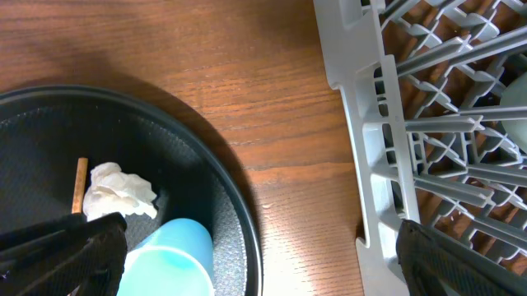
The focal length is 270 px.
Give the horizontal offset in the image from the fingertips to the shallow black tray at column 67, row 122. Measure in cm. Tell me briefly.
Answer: 19.2 centimeters to the left or so.
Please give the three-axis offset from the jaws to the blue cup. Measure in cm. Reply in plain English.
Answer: Roughly 5.8 centimeters to the left, 6.9 centimeters down and 6.5 centimeters forward.
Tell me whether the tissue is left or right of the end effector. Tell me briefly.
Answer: Going by the photo, left.
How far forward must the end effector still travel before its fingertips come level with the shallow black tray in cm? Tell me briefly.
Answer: I'd say 17.3 centimeters.
